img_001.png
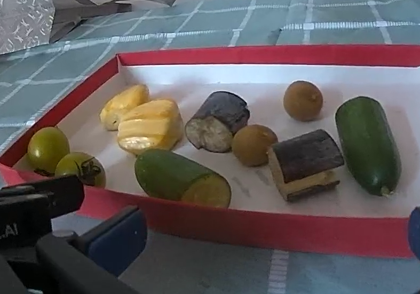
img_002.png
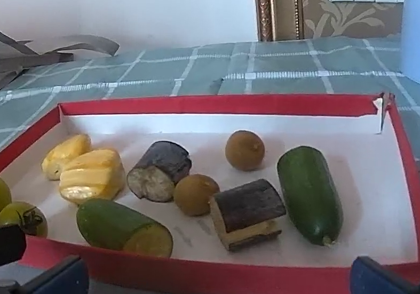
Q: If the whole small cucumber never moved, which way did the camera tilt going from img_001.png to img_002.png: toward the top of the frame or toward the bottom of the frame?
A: toward the top of the frame
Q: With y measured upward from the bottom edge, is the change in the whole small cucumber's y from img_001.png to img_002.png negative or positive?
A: negative
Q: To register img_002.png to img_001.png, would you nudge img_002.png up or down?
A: up
